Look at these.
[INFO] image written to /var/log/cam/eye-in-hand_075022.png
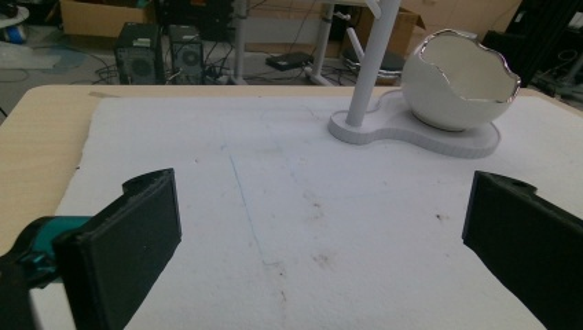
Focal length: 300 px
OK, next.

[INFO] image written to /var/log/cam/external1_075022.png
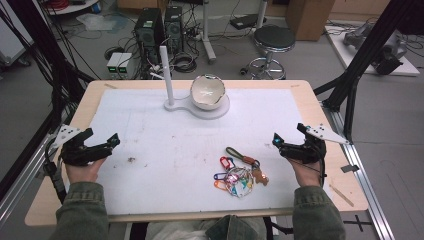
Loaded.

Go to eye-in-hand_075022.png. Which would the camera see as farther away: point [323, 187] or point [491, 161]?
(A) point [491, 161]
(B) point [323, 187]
(A)
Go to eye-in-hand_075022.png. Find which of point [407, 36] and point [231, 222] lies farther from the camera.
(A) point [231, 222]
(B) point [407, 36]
(B)
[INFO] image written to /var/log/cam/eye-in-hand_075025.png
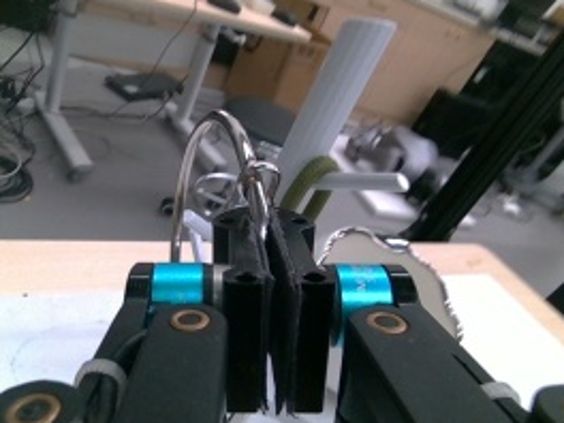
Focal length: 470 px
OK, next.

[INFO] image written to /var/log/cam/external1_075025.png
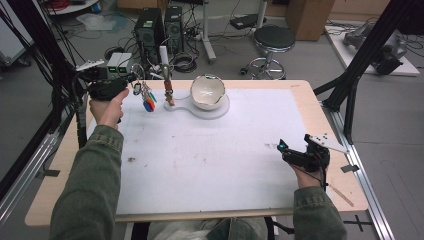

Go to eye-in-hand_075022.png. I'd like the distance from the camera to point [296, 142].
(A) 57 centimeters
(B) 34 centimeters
(B)
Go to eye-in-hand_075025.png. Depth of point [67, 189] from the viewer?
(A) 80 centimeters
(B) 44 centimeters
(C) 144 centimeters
(C)
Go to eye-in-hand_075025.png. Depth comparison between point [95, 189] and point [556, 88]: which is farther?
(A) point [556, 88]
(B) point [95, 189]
(B)
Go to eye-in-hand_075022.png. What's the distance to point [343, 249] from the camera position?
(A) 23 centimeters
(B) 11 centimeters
(A)
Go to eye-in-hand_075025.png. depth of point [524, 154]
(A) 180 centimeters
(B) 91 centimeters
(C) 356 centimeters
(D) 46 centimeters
(C)
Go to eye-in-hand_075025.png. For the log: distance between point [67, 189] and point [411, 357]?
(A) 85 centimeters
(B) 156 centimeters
(B)
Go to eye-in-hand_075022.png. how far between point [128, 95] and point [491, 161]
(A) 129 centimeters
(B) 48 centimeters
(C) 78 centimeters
(B)
